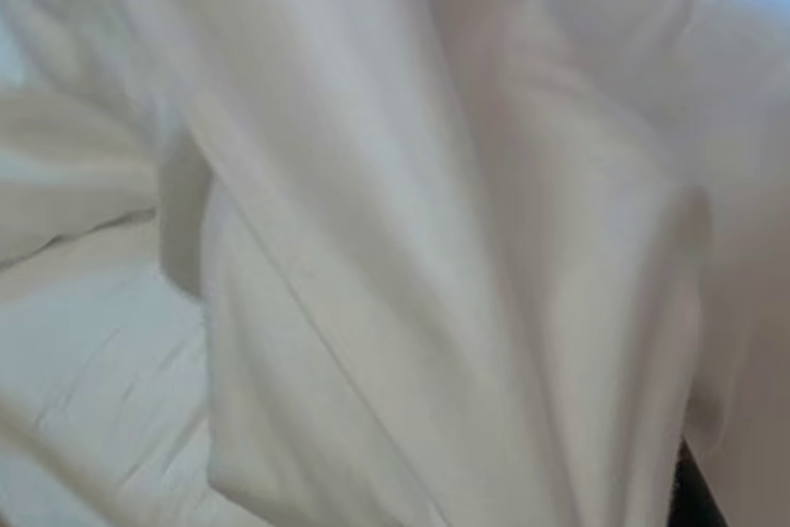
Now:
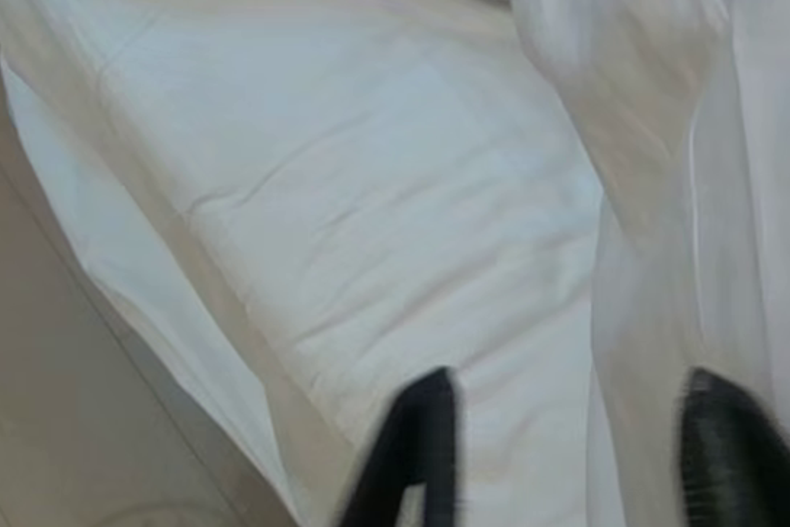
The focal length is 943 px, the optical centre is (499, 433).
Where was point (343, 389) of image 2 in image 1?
[157, 505]
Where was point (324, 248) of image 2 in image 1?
[123, 416]
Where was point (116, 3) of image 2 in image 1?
out of view
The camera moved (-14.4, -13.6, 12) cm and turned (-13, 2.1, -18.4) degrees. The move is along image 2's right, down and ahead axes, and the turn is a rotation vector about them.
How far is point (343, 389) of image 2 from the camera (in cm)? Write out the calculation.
In image 1: (157, 505)
Lens distortion: small
Corrected for the turn = (157, 505) rotated by (13, -2.1, 18.4) degrees = (139, 171)
Parallax in y = 171 − 389 = -218 px
Pixels from centre = 171 − 433 = -262 px
Depth = (focal length × move down − pixels from centre × move ahead) / parallax = (943 × (-13.6) − (-262) × 12) / (-218) = (-12824.8 − (-3144)) / (-218) = -9680.8 / (-218) = 44.4 cm
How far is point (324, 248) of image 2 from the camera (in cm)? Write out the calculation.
In image 1: (123, 416)
Lens distortion: small
Corrected for the turn = (123, 416) rotated by (13, -2.1, 18.4) degrees = (126, 66)
Parallax in x = 126 − 324 = -198 px
Pixels from centre = 126 − 499 = -373 px
Depth = (focal length × move right − pixels from centre × move ahead) / parallax = (943 × (-14.4) − (-373) × 12) / (-198) = (-13579.2 − (-4476)) / (-198) = -9103.2 / (-198) = 46.0 cm
